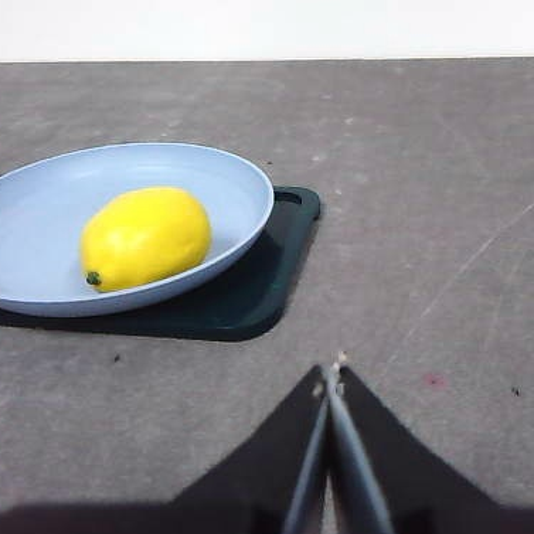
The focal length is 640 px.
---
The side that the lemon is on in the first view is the left.
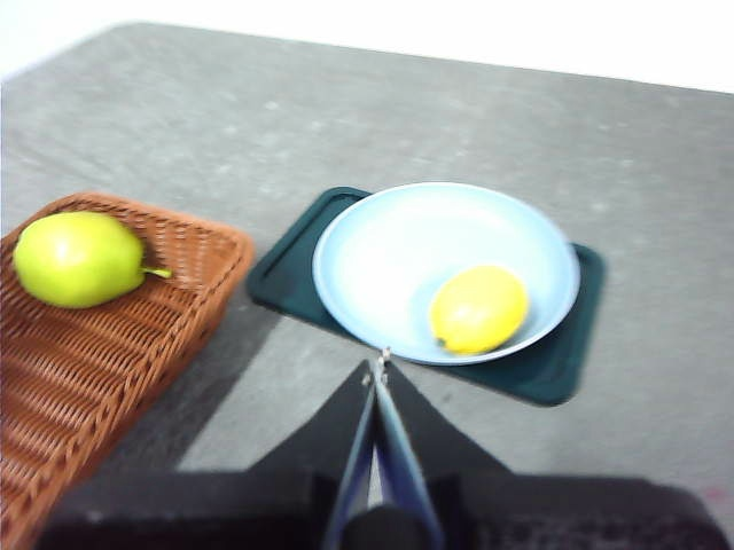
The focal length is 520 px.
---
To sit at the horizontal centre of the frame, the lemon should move left.
